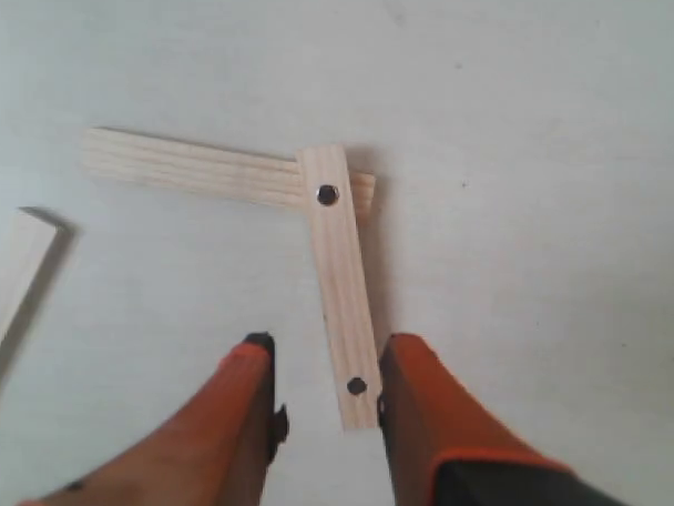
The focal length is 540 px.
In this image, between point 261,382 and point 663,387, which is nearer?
point 261,382

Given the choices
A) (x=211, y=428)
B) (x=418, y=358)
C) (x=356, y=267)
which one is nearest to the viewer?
(x=211, y=428)

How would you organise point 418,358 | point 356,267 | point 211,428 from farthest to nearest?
point 356,267
point 418,358
point 211,428

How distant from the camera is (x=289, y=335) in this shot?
8.49 inches

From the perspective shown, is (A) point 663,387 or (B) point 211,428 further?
(A) point 663,387

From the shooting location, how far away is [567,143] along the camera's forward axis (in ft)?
0.681

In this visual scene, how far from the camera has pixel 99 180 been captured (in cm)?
20.9

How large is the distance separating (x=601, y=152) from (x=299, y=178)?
0.377 ft

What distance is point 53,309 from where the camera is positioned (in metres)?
0.215

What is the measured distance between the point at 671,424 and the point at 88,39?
0.879 feet

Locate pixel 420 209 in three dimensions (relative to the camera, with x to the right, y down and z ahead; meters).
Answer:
(0.032, -0.017, 0.210)

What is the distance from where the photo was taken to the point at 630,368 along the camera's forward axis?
217 mm

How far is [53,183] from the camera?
0.685 feet

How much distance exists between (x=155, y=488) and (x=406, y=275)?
158mm

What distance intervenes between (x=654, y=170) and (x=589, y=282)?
0.161ft

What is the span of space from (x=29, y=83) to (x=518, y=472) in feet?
0.696

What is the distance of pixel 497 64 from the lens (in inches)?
8.04

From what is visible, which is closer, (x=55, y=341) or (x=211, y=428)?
(x=211, y=428)

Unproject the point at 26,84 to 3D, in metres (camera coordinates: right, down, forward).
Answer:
(-0.116, -0.063, 0.204)

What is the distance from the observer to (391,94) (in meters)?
0.205

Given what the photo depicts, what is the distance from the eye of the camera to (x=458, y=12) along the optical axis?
0.202 meters

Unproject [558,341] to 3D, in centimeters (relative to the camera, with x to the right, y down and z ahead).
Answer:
(8.6, 3.4, 21.6)

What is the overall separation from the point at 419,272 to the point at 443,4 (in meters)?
0.101
